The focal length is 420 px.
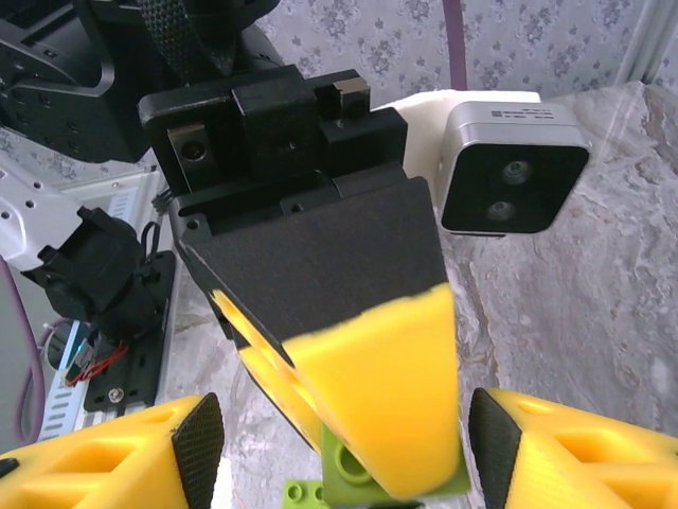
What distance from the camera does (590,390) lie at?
0.353 m

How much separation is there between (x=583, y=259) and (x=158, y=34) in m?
0.460

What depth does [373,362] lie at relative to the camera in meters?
0.078

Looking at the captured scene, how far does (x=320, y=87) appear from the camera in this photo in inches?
4.42

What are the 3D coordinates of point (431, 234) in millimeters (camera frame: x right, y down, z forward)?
(20, -4, 92)

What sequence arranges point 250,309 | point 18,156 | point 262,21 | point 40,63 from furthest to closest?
point 18,156 → point 262,21 → point 40,63 → point 250,309

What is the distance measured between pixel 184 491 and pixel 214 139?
79mm

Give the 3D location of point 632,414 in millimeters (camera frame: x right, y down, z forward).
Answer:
(240, 131, 336)

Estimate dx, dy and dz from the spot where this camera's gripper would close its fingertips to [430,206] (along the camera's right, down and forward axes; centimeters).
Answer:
(2.0, -4.7, 0.4)

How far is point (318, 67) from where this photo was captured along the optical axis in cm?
59.3

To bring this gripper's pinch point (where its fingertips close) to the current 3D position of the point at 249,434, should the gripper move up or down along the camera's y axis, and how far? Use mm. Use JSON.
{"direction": "down", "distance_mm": 126}

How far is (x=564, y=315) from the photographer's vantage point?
0.402 metres

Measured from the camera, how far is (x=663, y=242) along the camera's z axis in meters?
0.439

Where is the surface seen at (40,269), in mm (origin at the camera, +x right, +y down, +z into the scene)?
(-251, 13, 344)

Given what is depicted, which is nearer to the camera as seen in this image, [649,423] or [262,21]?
[649,423]

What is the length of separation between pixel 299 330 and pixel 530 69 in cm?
71.8

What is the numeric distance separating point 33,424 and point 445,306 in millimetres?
482

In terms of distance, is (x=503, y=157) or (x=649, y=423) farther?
(x=649, y=423)

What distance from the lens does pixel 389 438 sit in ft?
0.262

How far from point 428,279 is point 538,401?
32 millimetres

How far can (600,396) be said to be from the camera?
349 mm

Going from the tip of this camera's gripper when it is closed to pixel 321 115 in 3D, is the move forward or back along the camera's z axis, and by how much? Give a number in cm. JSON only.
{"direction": "forward", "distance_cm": 2.1}

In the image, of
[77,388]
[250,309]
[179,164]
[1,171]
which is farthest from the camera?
[77,388]

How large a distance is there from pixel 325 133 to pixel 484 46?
2.006 feet

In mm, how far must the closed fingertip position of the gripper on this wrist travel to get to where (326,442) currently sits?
11

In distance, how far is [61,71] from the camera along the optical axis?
17.1 centimetres

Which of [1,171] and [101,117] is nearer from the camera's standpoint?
[101,117]
